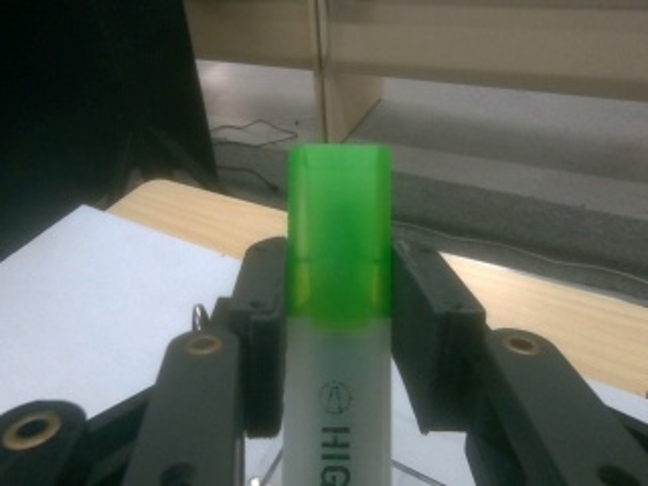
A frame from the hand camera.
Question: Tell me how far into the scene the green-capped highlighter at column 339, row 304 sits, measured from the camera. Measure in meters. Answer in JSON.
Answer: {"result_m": 0.082}

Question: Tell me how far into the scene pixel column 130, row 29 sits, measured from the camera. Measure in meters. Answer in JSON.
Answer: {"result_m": 1.128}

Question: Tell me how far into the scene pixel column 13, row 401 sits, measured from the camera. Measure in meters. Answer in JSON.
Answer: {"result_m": 0.293}

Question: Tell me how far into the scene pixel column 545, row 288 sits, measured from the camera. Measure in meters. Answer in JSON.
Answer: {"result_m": 0.374}

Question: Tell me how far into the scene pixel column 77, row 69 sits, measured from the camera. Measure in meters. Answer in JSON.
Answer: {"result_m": 1.051}

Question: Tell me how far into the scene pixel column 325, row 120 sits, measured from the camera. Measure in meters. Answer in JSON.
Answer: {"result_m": 1.742}

